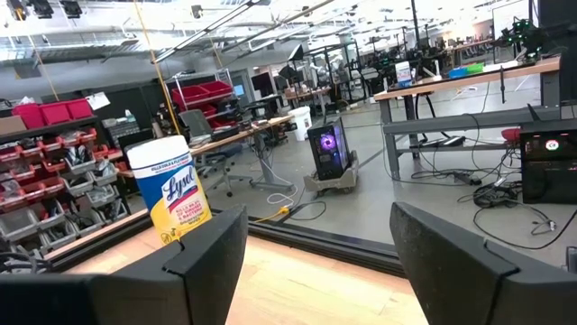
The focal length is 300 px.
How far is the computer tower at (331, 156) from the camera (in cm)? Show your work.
Physical size ≈ 48.6 cm
Edges: (324, 124), (336, 178)
Size in pixels = √((336 − 324)² + (178 − 124)²) = 55 px
Distance = focal length × physical size / size in pixels = 300 × 48.6 / 55 = 265.1 cm
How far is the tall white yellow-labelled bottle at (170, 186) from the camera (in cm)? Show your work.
Physical size ≈ 9.7 cm
Edges: (143, 197), (196, 177)
Size in pixels = √((196 − 143)² + (197 − 177)²) = 57 px
Distance = focal length × physical size / size in pixels = 300 × 9.7 / 57 = 51.1 cm
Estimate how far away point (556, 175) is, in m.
1.743
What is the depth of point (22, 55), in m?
3.816
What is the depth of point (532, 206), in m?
1.779
